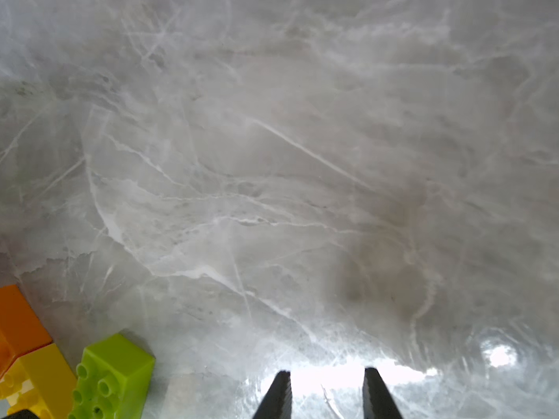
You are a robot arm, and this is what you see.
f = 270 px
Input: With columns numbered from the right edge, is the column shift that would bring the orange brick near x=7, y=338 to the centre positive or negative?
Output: Negative
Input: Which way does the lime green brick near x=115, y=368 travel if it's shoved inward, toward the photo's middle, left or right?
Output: Right
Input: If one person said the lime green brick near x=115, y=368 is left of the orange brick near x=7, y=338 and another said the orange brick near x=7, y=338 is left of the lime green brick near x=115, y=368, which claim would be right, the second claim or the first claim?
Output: The second claim
